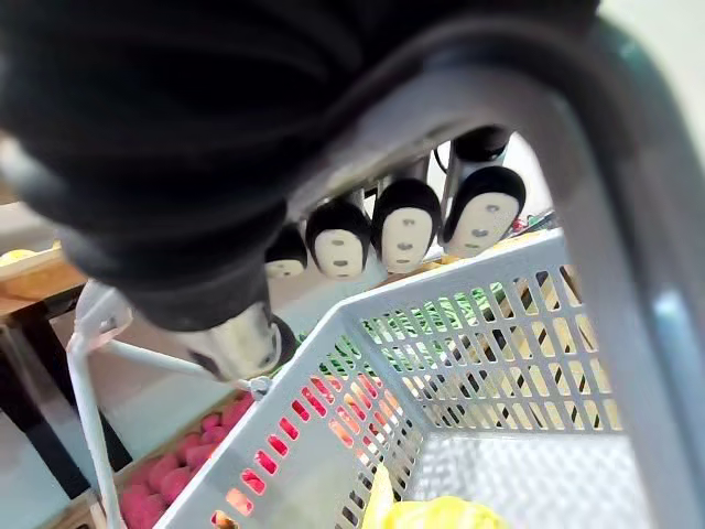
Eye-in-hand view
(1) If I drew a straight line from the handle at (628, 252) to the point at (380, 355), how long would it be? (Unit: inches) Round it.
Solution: Approximately 11 in
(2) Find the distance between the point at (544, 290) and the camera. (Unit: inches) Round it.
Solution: Approximately 10 in
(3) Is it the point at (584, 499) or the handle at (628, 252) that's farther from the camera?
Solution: The point at (584, 499)
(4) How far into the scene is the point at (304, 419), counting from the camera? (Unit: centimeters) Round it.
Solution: Approximately 27 cm
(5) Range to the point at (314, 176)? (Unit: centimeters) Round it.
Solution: Approximately 6 cm
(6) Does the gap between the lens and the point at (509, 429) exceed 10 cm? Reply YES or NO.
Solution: YES
